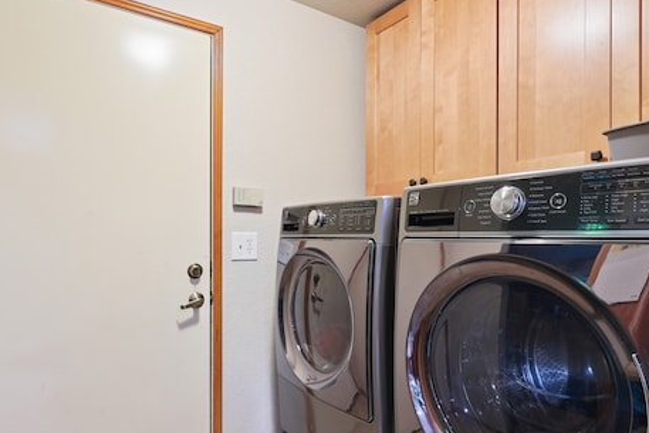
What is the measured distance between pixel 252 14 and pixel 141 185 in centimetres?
92

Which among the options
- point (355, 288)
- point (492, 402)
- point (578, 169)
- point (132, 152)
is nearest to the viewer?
point (578, 169)

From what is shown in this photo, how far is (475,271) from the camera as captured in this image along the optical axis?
937mm

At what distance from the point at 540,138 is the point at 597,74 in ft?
0.75

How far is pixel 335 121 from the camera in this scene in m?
2.19

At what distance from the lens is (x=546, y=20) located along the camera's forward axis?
139 centimetres

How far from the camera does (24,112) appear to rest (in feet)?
4.73

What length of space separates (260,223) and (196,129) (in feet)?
1.57

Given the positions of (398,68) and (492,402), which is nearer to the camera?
(492,402)

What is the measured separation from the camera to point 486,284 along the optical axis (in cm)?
95

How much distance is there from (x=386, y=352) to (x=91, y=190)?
3.87 feet

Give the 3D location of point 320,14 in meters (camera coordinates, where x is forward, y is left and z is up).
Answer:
(2.17, 0.02, 1.00)

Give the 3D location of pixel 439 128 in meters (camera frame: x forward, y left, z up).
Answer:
(1.75, -0.48, 0.36)

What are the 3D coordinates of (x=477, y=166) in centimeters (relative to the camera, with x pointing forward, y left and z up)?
(158, -58, 18)

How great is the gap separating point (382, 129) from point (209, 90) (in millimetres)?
809

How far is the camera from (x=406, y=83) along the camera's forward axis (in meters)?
1.93

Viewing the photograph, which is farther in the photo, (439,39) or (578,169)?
(439,39)

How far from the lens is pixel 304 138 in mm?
2081

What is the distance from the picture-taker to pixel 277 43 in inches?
79.8

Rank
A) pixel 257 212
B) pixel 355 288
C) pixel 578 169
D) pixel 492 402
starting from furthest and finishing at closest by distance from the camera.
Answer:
pixel 257 212
pixel 355 288
pixel 492 402
pixel 578 169

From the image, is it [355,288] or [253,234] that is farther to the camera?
[253,234]

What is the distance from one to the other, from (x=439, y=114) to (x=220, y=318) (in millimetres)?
1255

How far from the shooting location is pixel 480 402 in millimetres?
991
